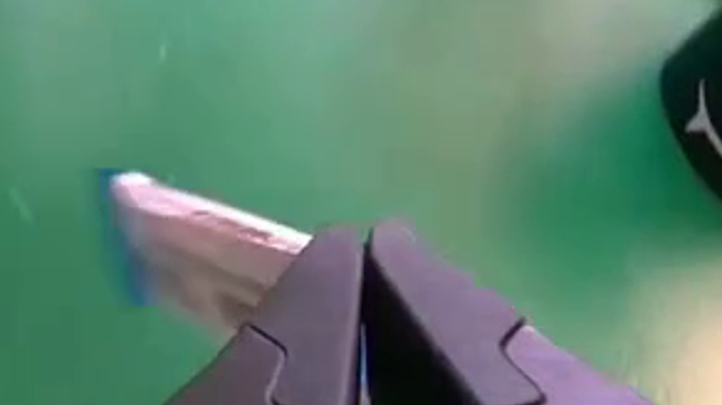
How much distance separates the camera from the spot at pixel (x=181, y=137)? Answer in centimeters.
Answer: 26.0 cm
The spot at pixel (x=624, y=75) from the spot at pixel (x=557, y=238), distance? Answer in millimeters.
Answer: 109 mm
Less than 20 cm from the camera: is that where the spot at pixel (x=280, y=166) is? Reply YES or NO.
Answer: NO
